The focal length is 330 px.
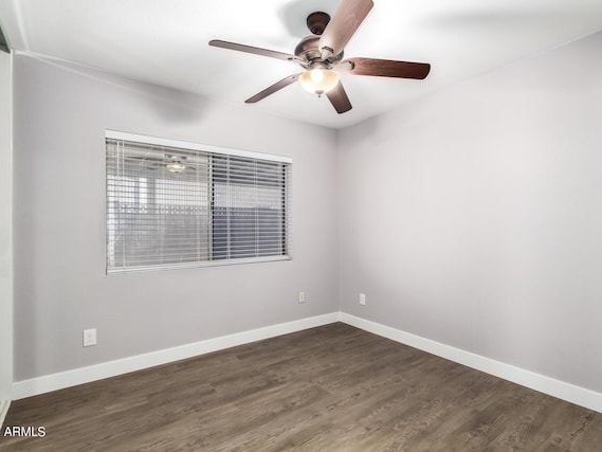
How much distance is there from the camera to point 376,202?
3.53m

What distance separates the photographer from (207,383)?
8.13 feet

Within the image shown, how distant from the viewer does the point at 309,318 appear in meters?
3.75

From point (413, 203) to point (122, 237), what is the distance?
261cm

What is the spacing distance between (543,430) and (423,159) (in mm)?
2190

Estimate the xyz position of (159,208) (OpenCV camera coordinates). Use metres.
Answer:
(-1.22, -0.16, 2.86)

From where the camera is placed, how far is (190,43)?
7.19 feet

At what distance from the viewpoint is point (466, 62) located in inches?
94.7

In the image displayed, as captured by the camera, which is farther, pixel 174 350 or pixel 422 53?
pixel 174 350

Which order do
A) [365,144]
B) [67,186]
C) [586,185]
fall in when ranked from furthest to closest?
[365,144], [67,186], [586,185]

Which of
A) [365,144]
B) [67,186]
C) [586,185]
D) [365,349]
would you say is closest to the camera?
[586,185]

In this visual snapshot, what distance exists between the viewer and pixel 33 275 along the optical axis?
234 cm

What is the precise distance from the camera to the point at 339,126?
3.90m

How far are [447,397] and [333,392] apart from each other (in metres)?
0.78

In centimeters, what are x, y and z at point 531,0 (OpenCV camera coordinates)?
(125, -122, 173)

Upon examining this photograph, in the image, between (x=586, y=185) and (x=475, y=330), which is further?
(x=475, y=330)

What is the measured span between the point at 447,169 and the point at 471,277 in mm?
958

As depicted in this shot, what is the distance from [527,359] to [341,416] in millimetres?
1461

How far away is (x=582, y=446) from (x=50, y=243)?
3.55 meters

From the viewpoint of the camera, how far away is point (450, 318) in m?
2.84

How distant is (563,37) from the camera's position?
6.80ft

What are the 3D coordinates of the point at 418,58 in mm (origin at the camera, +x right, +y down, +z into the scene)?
(851, -1207, 2325)
